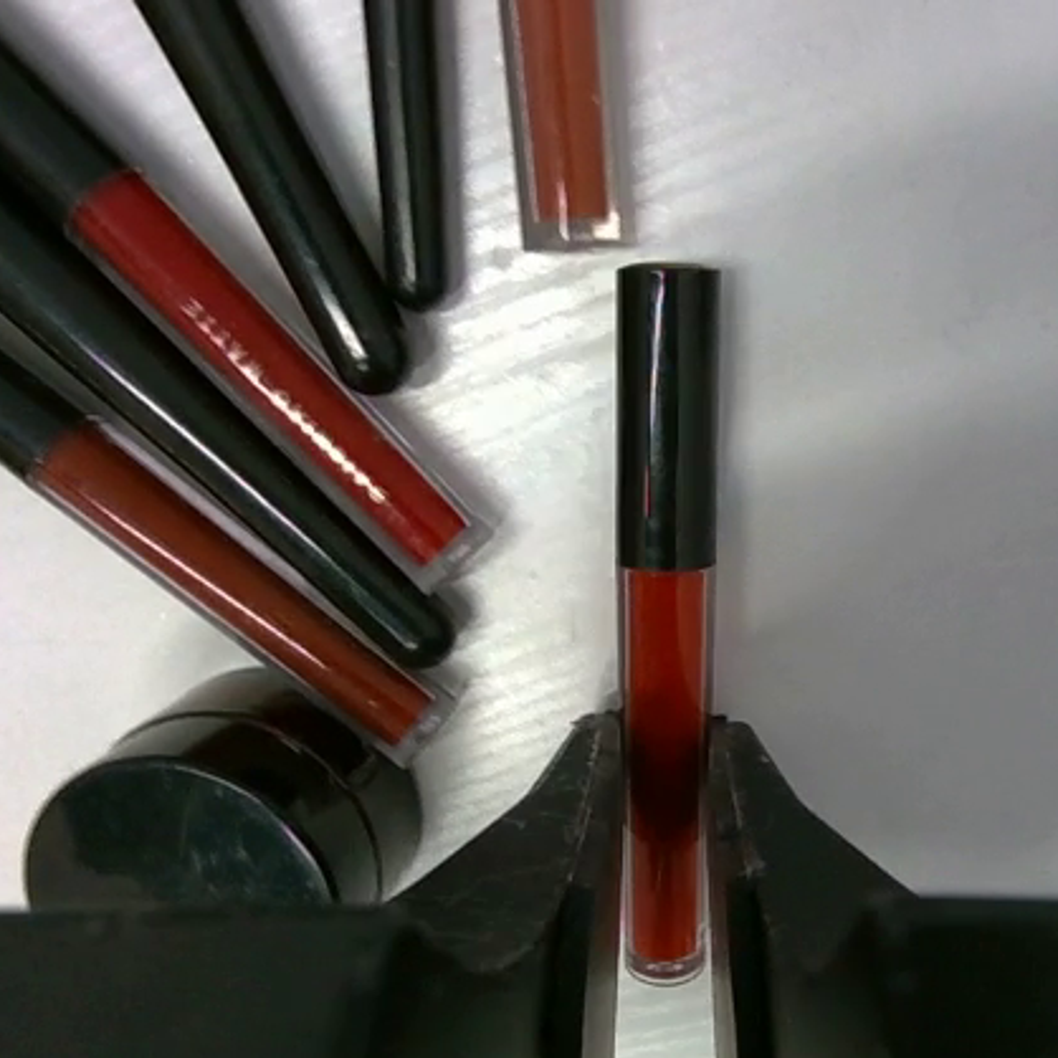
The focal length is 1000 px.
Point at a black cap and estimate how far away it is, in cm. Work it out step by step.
Pixel: (666, 302)
Edge pixels: (668, 267), (668, 568)
Size in pixels = 568 - 267 = 301 px
Real size ≈ 3.8 cm
Depth = focal length * real size / size in pixels = 1000 * 3.8 / 301 = 12.6 cm
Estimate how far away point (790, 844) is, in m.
0.094
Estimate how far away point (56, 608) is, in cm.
15.5
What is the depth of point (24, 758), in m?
0.164
